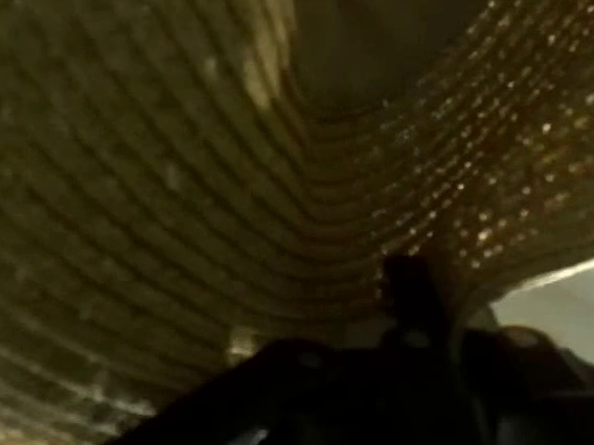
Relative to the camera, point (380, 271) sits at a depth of 161 mm.
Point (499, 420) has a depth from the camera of 120 mm.
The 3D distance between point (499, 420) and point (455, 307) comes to 27 mm.
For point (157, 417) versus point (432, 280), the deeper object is point (432, 280).
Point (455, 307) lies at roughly 143 mm from the camera.
